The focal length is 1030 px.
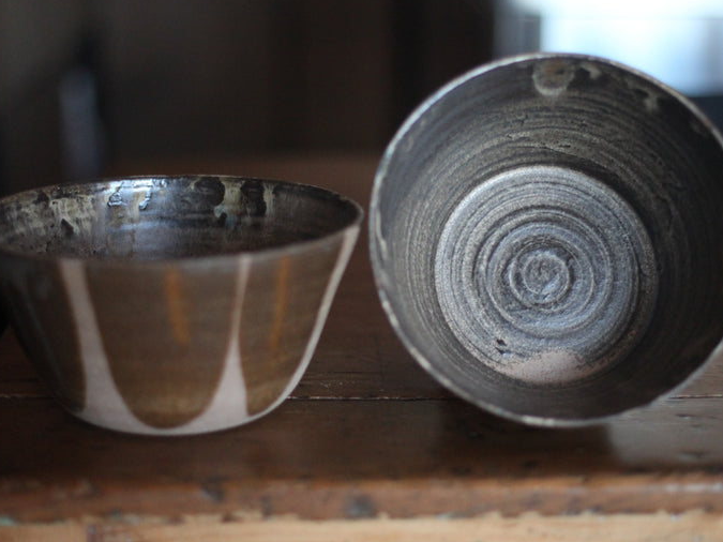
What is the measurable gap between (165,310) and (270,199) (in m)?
0.15

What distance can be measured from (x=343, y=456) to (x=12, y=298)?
0.55 ft

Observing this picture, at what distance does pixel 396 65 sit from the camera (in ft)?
13.6

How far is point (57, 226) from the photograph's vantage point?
0.57m

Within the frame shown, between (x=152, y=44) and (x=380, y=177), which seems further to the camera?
(x=152, y=44)

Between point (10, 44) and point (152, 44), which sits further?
point (152, 44)

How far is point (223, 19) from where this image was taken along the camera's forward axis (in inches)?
165

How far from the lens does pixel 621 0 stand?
2.16 m

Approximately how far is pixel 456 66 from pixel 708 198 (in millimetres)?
2249

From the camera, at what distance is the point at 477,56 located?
2408mm

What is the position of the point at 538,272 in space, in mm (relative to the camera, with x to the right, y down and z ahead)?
(101, 1, 586)

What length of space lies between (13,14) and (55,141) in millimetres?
812

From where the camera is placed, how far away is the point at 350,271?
79cm

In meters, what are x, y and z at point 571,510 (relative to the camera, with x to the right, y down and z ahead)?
(0.10, 0.11, 0.47)

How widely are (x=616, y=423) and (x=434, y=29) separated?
300cm

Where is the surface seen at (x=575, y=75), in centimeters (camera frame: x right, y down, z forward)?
(12, -11, 55)

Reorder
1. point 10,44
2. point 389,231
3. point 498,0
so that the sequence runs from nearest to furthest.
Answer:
point 389,231
point 498,0
point 10,44

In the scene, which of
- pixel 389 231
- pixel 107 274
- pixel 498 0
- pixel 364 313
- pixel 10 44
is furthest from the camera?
pixel 10 44

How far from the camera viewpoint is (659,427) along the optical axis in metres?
0.52

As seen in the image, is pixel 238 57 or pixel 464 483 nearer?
pixel 464 483

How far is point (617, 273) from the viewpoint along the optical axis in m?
0.58

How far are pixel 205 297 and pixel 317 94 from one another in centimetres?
387

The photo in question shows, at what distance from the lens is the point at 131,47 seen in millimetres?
4168
